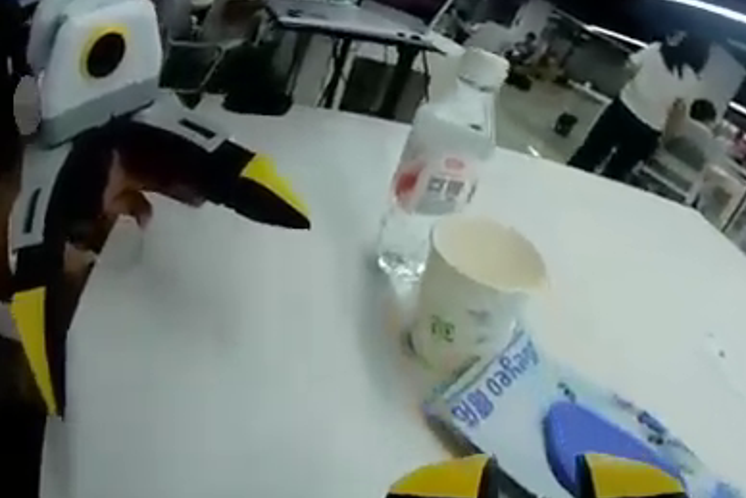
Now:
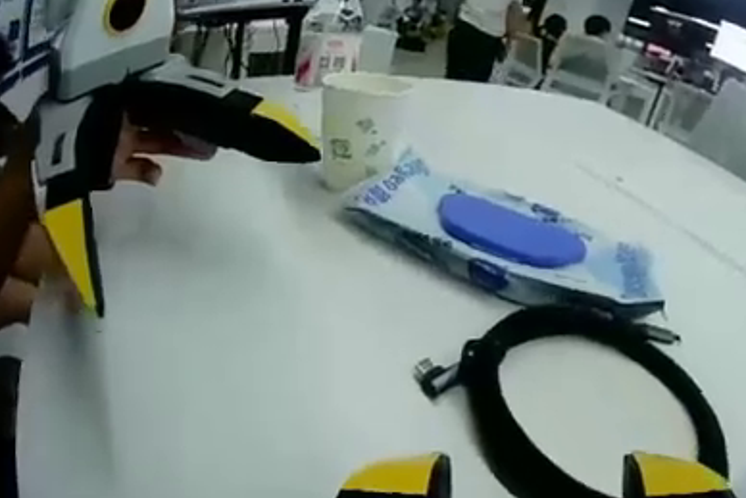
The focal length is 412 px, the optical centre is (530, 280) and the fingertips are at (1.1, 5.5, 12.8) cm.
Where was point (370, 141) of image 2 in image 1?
[480, 332]
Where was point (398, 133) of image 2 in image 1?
[514, 316]
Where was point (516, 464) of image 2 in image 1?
out of view
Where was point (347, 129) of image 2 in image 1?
[454, 312]
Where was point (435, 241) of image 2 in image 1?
out of view
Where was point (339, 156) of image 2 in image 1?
[438, 335]
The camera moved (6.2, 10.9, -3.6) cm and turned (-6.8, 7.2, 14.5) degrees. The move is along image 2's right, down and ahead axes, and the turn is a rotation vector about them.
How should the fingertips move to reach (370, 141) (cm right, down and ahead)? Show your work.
Same point in image 1: (480, 332)
Lens distortion: too large to triangulate
Depth: about 26.0 cm
Right of the camera: about -11.2 cm
Down from the camera: about -9.7 cm
Offset = (right, down, depth) - fingertips = (-11.2, -9.7, 26.0) - (1.1, 5.5, 12.8) = (-12.3, -15.2, 13.2) cm
Between the fingers? no
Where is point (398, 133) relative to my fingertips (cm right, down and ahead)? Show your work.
Same point in image 1: (514, 316)
Lens distortion: too large to triangulate
Depth: about 27.9 cm
Right of the camera: about -9.7 cm
Down from the camera: about -10.8 cm
Offset = (right, down, depth) - fingertips = (-9.7, -10.8, 27.9) - (1.1, 5.5, 12.8) = (-10.8, -16.3, 15.1) cm
Between the fingers? no
